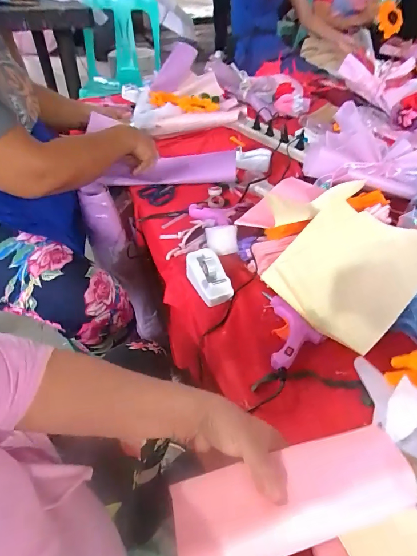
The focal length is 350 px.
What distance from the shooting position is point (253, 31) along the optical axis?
1616 millimetres

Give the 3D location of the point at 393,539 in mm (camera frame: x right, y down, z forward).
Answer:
(166, 235, 311)

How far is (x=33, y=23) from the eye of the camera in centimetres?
136.3

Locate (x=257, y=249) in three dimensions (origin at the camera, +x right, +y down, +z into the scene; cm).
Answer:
(8.9, -5.2, 62.7)

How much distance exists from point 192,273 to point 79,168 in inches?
11.21

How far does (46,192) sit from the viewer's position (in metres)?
0.638

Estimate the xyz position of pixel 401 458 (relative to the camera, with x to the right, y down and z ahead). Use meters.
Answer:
(0.150, 0.140, 0.269)

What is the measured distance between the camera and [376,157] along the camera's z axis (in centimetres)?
74.4

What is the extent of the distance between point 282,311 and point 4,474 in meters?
0.414

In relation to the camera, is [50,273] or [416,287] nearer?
[416,287]

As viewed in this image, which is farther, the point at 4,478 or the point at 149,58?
the point at 149,58

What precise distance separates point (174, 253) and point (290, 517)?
479 millimetres

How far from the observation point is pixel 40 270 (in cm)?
64.0

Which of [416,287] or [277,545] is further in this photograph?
[416,287]

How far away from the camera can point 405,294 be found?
1.629ft

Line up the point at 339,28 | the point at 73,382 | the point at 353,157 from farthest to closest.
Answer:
1. the point at 339,28
2. the point at 353,157
3. the point at 73,382

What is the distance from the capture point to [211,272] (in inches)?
23.48

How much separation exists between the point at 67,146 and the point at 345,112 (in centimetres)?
54.8

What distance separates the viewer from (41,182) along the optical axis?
61.5 cm

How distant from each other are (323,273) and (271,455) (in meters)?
0.327

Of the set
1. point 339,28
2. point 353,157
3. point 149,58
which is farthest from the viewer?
point 149,58

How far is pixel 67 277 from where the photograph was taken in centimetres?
63.6

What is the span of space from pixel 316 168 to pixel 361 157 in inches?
3.67
